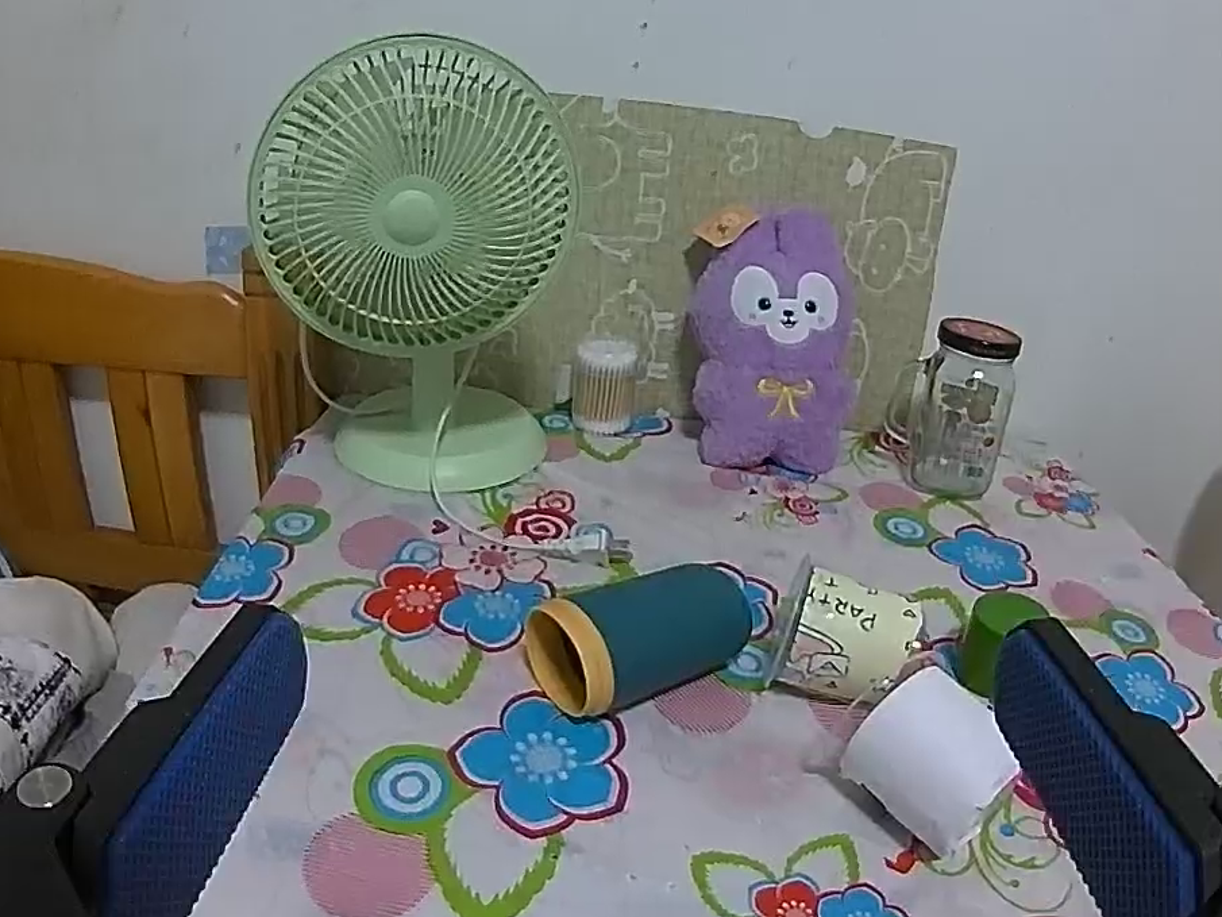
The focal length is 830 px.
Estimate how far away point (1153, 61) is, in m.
0.682
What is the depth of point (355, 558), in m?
0.503
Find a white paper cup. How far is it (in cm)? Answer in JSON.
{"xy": [932, 755], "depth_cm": 31.4}
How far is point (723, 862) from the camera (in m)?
0.314
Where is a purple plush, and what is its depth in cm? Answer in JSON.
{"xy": [774, 299], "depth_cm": 67.0}
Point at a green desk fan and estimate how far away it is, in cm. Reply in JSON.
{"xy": [415, 176], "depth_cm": 48.1}
